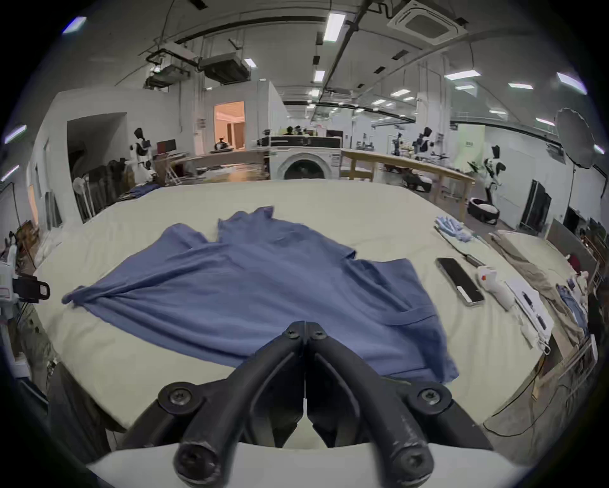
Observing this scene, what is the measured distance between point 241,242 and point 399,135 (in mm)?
6988

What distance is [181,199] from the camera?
70.5 centimetres

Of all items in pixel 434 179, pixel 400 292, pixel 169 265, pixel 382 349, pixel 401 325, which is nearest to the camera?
pixel 382 349

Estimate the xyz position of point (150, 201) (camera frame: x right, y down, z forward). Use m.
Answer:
(-0.826, -0.229, 0.717)

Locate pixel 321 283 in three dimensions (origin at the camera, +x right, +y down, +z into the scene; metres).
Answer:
(0.027, 0.062, 0.277)

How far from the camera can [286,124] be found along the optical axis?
21.592 feet

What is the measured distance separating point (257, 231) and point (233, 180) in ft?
4.970

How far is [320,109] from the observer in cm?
615.5

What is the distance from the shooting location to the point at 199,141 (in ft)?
15.354

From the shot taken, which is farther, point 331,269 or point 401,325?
point 331,269

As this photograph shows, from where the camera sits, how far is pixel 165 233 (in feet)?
1.283

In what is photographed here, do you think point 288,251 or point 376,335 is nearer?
point 376,335

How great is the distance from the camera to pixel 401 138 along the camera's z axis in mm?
5059

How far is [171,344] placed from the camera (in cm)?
16.9

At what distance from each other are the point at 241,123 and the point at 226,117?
613 millimetres

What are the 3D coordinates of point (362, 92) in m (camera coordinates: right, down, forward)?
(2.428, -6.327, 5.563)

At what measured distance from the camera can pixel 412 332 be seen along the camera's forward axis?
0.644 feet

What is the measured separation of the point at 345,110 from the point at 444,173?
22.207ft

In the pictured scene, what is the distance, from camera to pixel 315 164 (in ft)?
4.560

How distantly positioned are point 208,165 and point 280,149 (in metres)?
0.700

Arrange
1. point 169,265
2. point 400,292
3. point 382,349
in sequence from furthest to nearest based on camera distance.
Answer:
point 169,265
point 400,292
point 382,349

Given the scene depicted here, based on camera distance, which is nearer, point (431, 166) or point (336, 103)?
point (431, 166)

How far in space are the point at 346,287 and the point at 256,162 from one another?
5.020 ft
